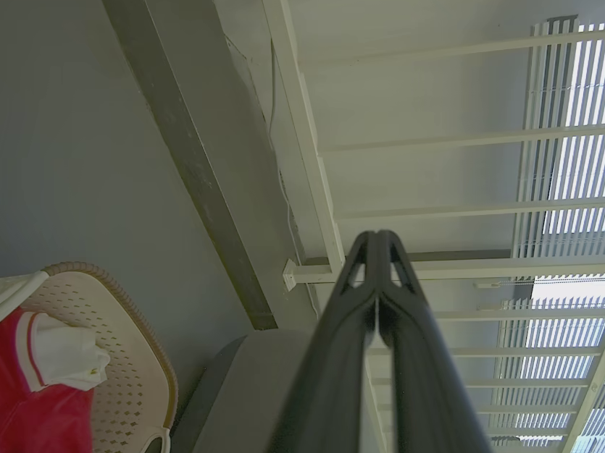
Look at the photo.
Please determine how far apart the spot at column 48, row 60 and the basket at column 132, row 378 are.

Around 435 mm, point to point.

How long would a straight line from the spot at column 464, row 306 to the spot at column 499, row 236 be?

The distance is about 274 mm.

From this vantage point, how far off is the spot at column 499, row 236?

Looks like 984 mm.

